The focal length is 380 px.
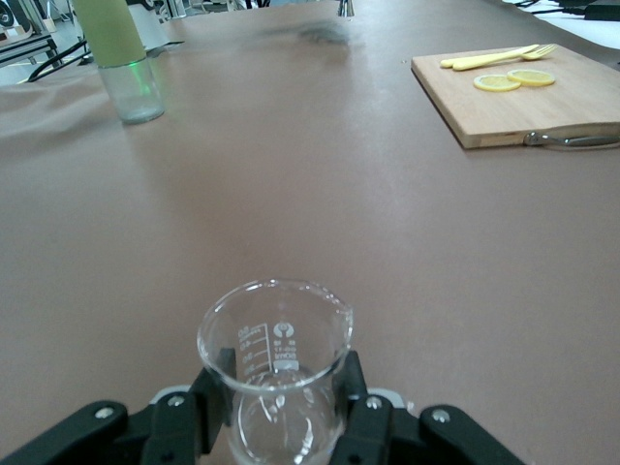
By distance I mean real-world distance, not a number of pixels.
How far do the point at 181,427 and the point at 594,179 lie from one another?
37.5cm

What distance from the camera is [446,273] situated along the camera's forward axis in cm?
25.7

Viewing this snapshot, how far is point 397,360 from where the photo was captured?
208 millimetres

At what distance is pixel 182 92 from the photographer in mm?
681

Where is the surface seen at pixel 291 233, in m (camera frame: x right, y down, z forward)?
(-0.018, 0.000, 0.311)

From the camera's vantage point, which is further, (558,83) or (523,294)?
(558,83)

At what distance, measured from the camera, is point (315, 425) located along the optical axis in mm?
138

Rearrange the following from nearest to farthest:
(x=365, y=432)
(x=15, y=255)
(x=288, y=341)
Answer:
(x=365, y=432) < (x=288, y=341) < (x=15, y=255)

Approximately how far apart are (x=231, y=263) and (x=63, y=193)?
25.8 centimetres

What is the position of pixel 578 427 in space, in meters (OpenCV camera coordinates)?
(0.123, 0.089, 0.171)

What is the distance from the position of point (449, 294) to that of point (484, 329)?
0.102 ft

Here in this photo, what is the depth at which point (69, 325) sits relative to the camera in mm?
256

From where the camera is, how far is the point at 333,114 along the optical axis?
514mm

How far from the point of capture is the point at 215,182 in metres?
0.40

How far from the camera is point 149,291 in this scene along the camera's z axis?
0.27 m

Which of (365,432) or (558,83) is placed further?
(558,83)

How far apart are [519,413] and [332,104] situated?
46.4cm
